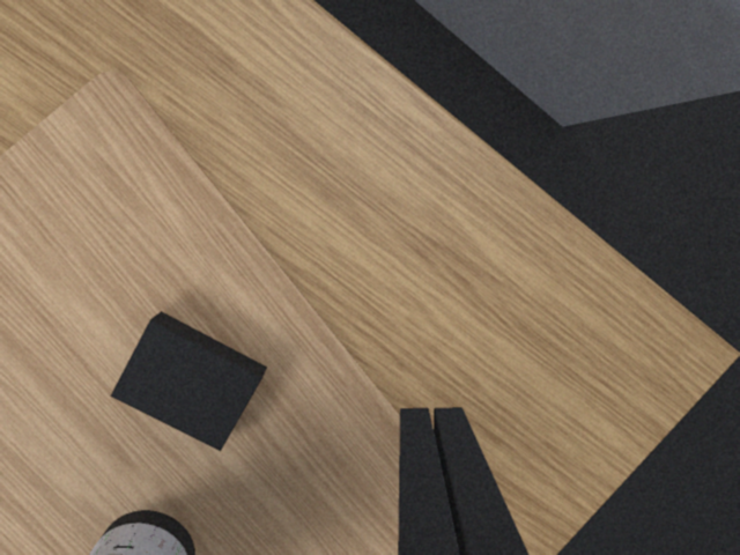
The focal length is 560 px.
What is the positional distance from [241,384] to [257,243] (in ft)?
0.292

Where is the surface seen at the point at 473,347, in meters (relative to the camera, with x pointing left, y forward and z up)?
(-0.069, 0.375, -0.047)

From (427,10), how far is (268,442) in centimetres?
100.7

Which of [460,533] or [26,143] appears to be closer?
[460,533]

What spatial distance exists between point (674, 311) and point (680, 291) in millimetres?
1011

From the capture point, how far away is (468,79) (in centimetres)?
115.6

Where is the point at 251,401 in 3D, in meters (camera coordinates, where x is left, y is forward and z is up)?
(0.079, 0.375, -0.083)

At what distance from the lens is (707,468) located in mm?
1343

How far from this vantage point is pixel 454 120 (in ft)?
1.138

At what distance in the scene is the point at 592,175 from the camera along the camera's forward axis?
120.1 cm

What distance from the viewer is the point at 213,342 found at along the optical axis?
1.177ft

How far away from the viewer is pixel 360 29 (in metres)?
1.132

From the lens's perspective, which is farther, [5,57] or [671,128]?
[671,128]

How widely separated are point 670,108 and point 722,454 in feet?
2.702

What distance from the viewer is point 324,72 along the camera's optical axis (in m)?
0.339

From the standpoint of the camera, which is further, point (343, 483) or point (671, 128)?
point (671, 128)

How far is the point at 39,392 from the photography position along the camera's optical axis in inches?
14.55
